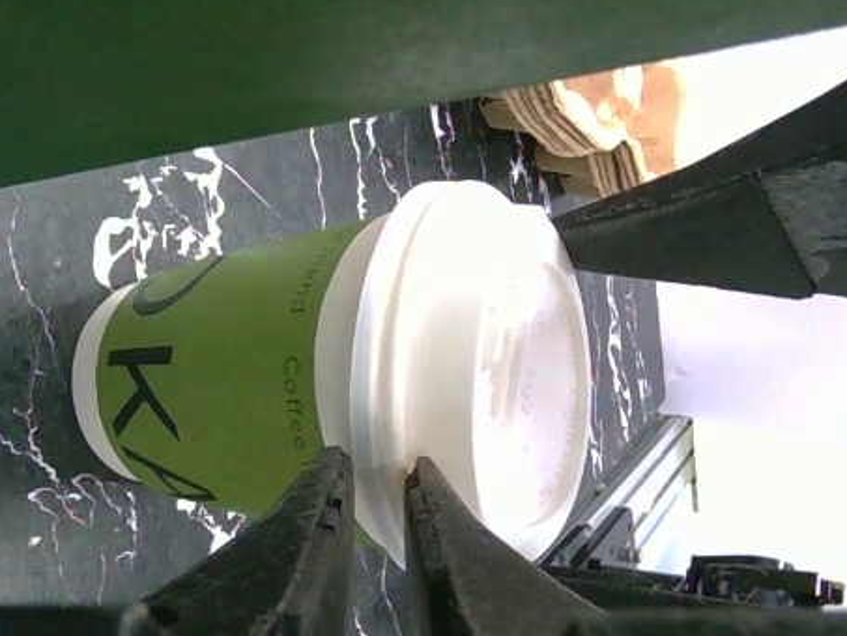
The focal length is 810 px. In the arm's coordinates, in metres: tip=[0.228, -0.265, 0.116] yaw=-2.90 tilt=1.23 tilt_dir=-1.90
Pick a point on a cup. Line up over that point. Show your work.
Cup: pixel (229, 395)
Going straight down, the gripper lands at: (229, 462)
Gap right in the picture ≈ -0.001 m
Gap up in the picture ≈ 0.014 m
Picture right, in the arm's axes = (cos(yaw), sin(yaw)) = (cos(-2.90), sin(-2.90)) = (-0.971, -0.239)
Picture up, in the arm's axes = (-sin(yaw), cos(yaw)) = (0.239, -0.971)
Move = gap right × picture right + gap up × picture up = -0.001 × (-0.971, -0.239) + 0.014 × (0.239, -0.971) = (0.004, -0.013) m
New position = tip + move = (0.228, -0.265) + (0.004, -0.013) = (0.232, -0.278) m
Length of the move = √(0.004² + (-0.013)²) = 0.014 m
Lined up to begin with (within 0.02 m)? 0.014 < 0.02, so yes
